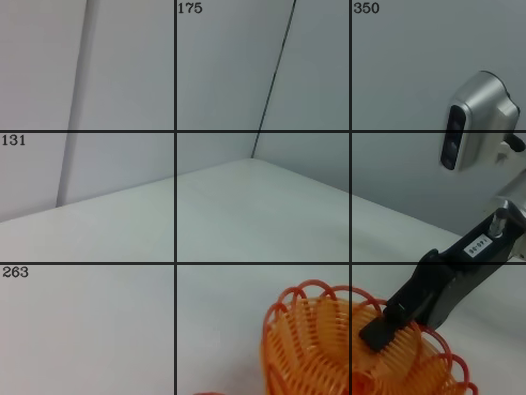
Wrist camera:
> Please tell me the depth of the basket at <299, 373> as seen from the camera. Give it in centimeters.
The basket at <299, 373> lies at roughly 40.9 centimetres from the camera.
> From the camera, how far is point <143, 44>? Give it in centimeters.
Point <143, 44> appears at a camera distance of 61.2 centimetres.
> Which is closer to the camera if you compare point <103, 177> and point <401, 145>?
When point <103, 177> and point <401, 145> are compared by distance to the camera, the closer is point <103, 177>.
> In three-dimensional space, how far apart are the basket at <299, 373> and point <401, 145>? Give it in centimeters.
The vector from the basket at <299, 373> to point <401, 145> has a length of 53.8 centimetres.
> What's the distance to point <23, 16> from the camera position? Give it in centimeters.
The camera sees point <23, 16> at a depth of 47.5 centimetres.
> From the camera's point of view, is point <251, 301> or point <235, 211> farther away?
Out of point <235, 211> and point <251, 301>, the one further from the camera is point <235, 211>.
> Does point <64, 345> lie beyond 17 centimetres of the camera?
Yes
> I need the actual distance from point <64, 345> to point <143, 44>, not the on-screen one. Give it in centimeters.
Point <64, 345> and point <143, 44> are 31.6 centimetres apart.
